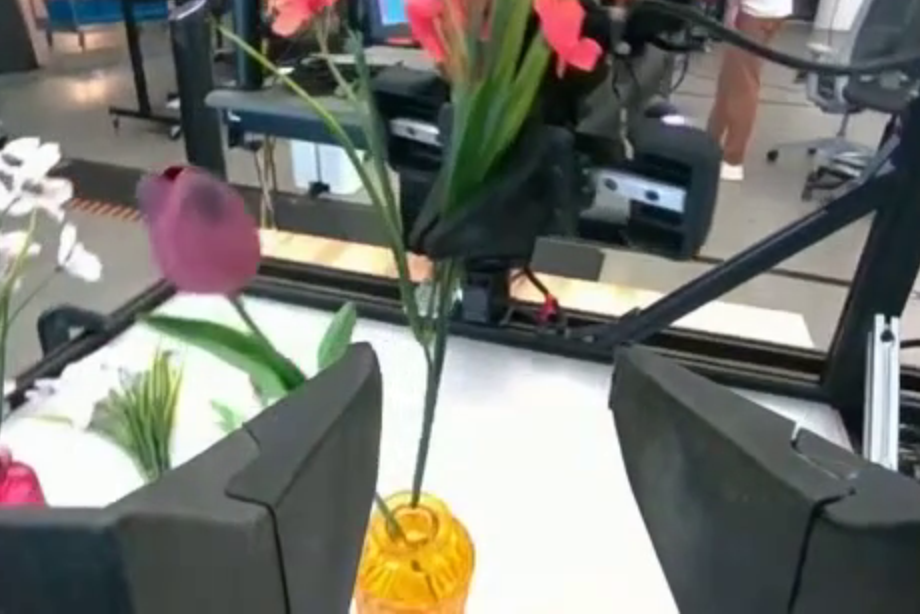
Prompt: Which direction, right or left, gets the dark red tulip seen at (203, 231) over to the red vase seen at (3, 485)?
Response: left

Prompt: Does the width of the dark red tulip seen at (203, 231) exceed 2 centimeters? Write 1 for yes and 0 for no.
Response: 1

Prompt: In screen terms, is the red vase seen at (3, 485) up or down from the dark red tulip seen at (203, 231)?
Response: down

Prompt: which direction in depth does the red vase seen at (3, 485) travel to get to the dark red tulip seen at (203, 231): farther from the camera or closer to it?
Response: closer

